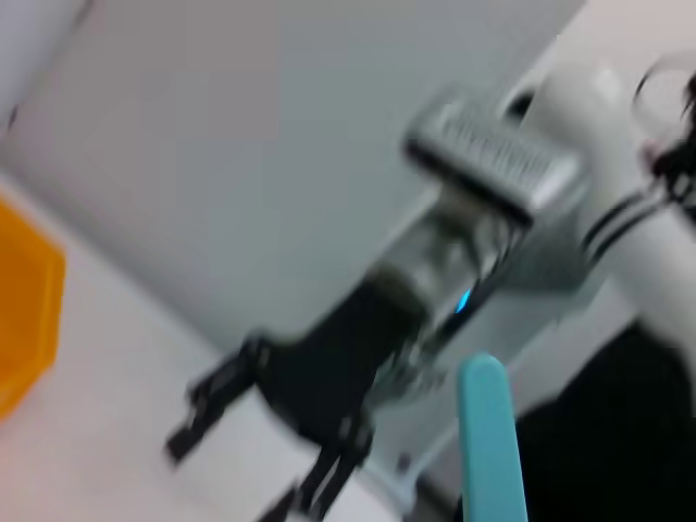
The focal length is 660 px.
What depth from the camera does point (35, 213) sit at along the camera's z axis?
63.8 cm

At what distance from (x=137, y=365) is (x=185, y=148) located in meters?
0.28

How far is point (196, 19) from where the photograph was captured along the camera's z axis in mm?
705

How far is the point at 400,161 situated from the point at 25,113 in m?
0.42

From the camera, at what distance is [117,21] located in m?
0.71

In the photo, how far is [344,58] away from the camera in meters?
0.70

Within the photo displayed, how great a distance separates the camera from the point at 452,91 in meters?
0.70

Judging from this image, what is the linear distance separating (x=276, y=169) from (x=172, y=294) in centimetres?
17.9

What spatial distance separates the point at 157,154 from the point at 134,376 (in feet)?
0.97

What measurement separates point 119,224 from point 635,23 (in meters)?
1.89

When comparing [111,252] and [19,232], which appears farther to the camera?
[111,252]

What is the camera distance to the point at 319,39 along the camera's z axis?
0.70 m

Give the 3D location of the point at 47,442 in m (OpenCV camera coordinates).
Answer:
(-0.189, 0.116, 0.433)

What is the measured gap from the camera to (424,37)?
2.272 feet

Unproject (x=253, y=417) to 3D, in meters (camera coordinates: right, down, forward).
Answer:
(-0.083, 0.147, 0.634)

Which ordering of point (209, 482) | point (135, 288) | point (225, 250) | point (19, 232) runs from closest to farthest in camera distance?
1. point (19, 232)
2. point (209, 482)
3. point (135, 288)
4. point (225, 250)

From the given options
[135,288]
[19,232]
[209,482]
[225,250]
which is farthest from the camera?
[225,250]

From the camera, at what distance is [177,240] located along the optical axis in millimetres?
775

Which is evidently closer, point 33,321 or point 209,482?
point 33,321

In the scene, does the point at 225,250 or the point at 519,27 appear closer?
the point at 519,27

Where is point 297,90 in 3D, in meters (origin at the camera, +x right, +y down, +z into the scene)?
(-0.046, -0.187, 0.718)

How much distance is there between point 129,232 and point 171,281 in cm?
9.1

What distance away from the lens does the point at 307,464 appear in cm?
63.7
